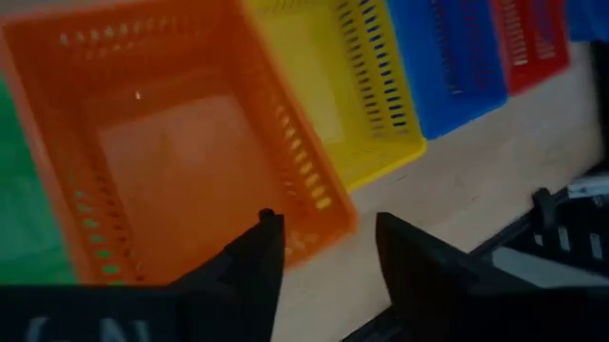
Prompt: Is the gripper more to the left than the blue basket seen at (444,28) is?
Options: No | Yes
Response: Yes

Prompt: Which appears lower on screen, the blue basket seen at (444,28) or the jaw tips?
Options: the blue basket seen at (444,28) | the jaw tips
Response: the jaw tips

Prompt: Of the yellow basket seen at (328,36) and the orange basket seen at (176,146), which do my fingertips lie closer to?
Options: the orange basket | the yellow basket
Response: the orange basket

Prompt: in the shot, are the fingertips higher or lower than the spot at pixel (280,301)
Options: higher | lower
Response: higher

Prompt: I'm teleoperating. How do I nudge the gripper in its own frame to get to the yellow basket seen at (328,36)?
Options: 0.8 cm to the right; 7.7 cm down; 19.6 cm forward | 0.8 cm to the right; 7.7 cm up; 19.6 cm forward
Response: 0.8 cm to the right; 7.7 cm up; 19.6 cm forward

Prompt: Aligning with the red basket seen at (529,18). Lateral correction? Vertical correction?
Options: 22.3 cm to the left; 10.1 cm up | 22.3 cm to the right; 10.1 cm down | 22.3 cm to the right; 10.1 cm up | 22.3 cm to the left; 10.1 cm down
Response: 22.3 cm to the right; 10.1 cm up

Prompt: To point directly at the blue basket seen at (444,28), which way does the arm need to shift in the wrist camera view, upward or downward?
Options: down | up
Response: up

